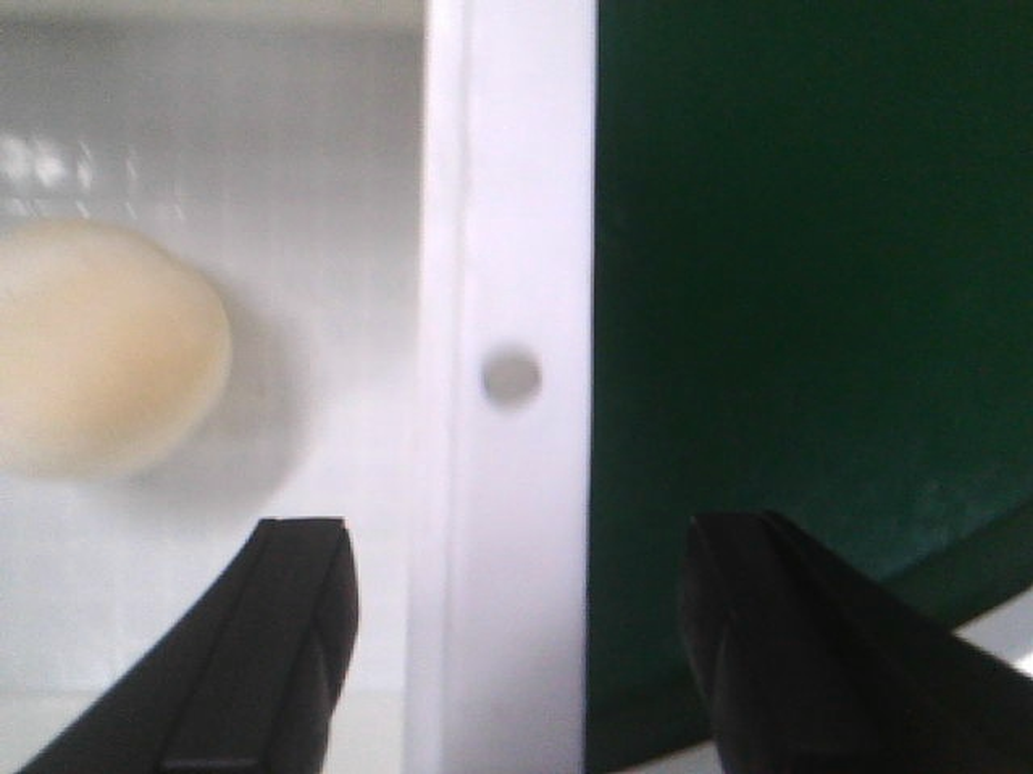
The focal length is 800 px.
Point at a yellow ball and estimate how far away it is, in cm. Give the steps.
Position in the image: (97, 345)
Opposite edges: (116, 228), (116, 476)
Span in pixels = 476 - 228 = 248 px
True span ≈ 7.7 cm
Depth = focal length · true span / span in pixels = 800 · 7.7 / 248 = 24.8 cm
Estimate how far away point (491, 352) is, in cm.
8.3
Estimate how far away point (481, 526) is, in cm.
8.2
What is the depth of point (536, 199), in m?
0.08
